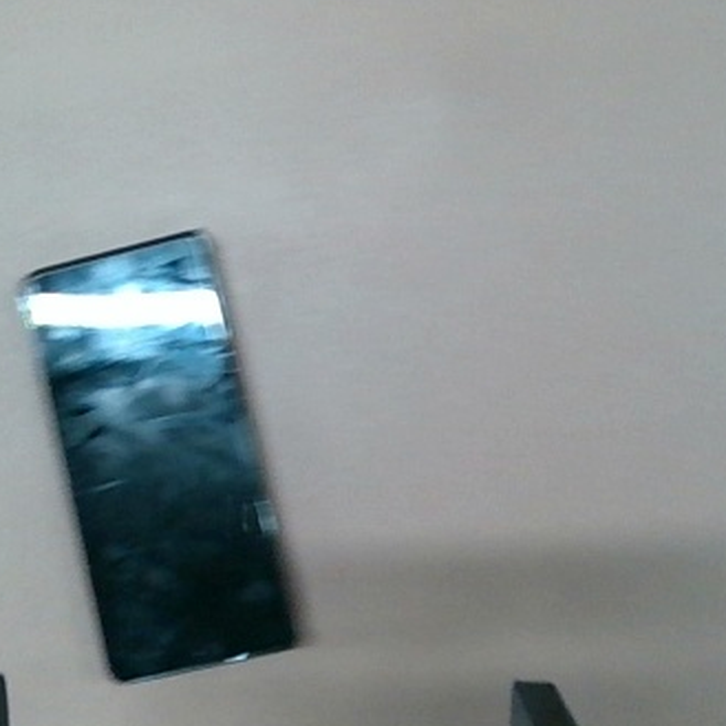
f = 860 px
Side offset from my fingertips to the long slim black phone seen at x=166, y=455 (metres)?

0.046 m left.

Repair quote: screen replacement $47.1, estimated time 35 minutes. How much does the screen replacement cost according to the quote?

The screen replacement costs $47.1.

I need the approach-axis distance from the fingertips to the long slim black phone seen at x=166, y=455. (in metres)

Approx. 0.160 m.

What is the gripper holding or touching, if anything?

Nothing

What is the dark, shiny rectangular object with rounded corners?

A smartphone

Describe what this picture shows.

A dark smartphone with a smudged, reflective screen lies on a plain pale surface, with the tips of a gripper just visible at the bottom edge.

